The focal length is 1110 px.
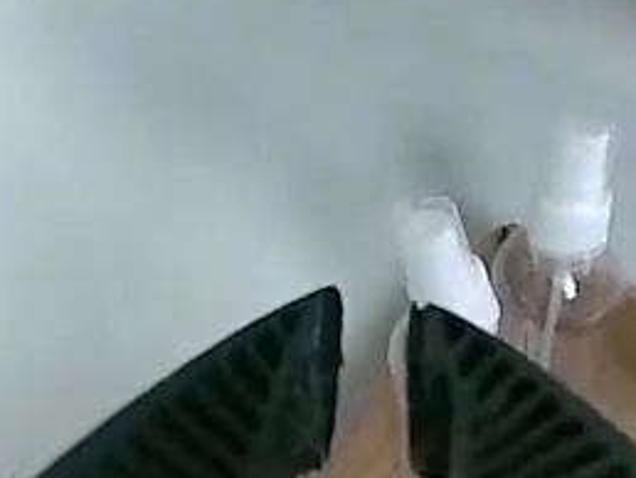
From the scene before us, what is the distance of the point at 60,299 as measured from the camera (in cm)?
44.6

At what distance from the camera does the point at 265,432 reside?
11.1 cm

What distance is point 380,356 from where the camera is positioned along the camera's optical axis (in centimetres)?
42.0

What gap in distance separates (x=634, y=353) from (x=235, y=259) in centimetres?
15.9

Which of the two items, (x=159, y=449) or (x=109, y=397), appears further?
(x=109, y=397)

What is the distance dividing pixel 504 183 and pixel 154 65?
0.166 metres

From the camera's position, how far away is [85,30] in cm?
51.4

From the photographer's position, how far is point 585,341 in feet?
1.308

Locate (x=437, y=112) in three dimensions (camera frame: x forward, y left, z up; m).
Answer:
(0.473, -0.051, 0.055)

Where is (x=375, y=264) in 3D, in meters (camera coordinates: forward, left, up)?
(0.439, -0.023, -0.010)

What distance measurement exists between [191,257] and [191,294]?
0.65 inches

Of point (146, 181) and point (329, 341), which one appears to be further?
point (146, 181)

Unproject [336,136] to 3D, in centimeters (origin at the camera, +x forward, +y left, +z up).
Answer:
(47.2, -0.8, 4.4)

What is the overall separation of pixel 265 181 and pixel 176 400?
353 mm

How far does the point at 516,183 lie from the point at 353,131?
0.073 m

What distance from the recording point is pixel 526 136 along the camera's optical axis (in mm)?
462

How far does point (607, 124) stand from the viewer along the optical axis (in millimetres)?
461

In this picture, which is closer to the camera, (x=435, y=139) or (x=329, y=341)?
(x=329, y=341)

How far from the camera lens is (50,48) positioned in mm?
511

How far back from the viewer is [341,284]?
43.7 cm

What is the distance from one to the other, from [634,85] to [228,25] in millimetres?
185
